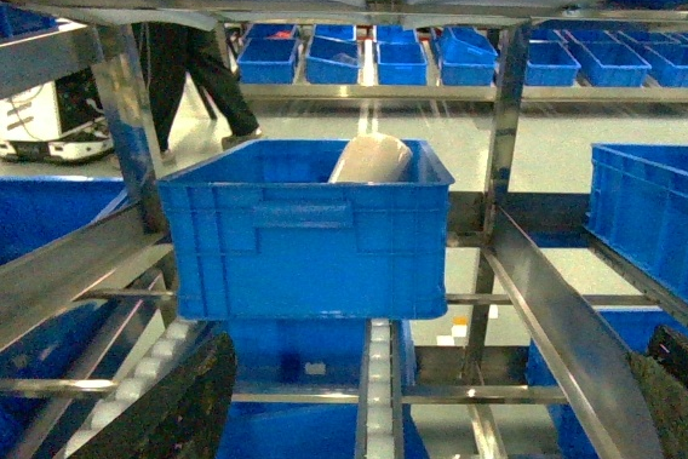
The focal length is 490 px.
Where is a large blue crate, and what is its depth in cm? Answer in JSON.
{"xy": [275, 241], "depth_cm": 53.4}
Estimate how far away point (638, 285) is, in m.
0.78
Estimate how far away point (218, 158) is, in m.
0.73
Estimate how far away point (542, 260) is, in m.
0.64
